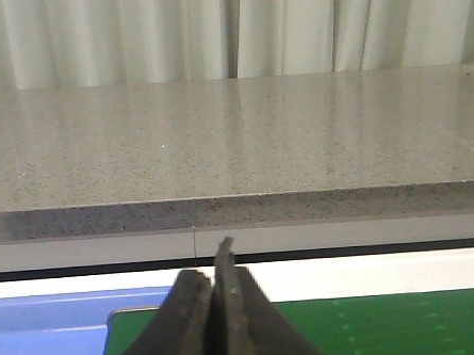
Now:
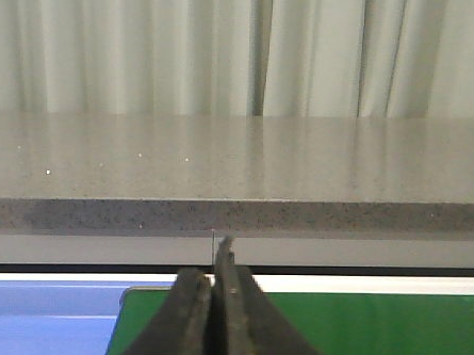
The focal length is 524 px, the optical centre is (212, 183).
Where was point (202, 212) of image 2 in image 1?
[182, 210]
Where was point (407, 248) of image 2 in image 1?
[382, 228]
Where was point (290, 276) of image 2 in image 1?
[271, 263]
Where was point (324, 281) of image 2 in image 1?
[304, 267]
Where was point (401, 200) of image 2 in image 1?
[374, 185]
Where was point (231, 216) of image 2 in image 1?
[210, 212]
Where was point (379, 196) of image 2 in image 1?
[354, 181]
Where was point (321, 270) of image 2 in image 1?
[301, 254]
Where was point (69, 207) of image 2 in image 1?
[50, 216]
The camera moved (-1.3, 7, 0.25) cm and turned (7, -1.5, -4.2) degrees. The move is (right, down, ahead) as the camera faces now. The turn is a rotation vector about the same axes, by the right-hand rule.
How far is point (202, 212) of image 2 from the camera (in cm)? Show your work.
In image 1: (182, 210)
Lens distortion: small
Corrected for the turn = (182, 210) rotated by (-7, 1.5, 4.2) degrees = (191, 273)
Parallax in y = 273 - 212 = 61 px
Pixels from centre = 273 - 183 = 90 px
Depth = (focal length * move down - pixels from centre * move ahead) / parallax = (524 * 7 - 90 * 0.25) / 61 = (3668 - 22.5) / 61 = 3645.5 / 61 = 59.8 cm
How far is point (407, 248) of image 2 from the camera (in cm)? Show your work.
In image 1: (382, 228)
Lens distortion: small
Corrected for the turn = (382, 228) rotated by (-7, 1.5, 4.2) degrees = (395, 307)
Parallax in y = 307 - 248 = 59 px
Pixels from centre = 307 - 183 = 124 px
Depth = (focal length * move down - pixels from centre * move ahead) / parallax = (524 * 7 - 124 * 0.25) / 59 = (3668 - 31) / 59 = 3637 / 59 = 61.6 cm
